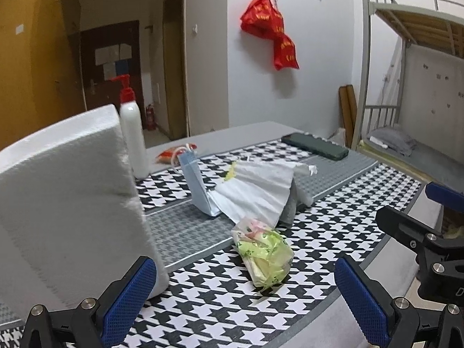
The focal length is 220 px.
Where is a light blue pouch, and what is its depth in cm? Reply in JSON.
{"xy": [187, 160], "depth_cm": 25.4}
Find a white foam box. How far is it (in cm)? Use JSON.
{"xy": [84, 234], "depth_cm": 11.5}
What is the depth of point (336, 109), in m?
2.074
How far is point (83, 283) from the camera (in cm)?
12.5
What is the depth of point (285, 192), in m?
0.247
